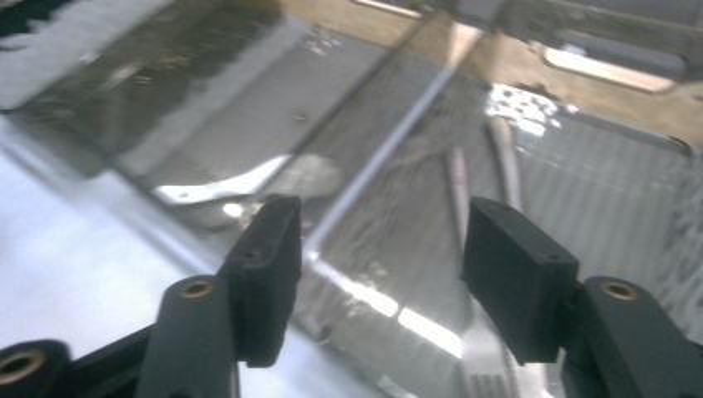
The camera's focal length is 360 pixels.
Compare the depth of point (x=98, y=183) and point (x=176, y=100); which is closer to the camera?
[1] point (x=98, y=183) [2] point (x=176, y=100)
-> [1]
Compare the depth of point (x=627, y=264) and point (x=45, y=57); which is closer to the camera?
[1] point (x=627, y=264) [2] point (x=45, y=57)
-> [1]
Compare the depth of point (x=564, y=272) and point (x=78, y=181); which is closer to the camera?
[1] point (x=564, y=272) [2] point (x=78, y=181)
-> [1]
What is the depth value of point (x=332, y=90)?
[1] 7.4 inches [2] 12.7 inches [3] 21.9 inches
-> [2]
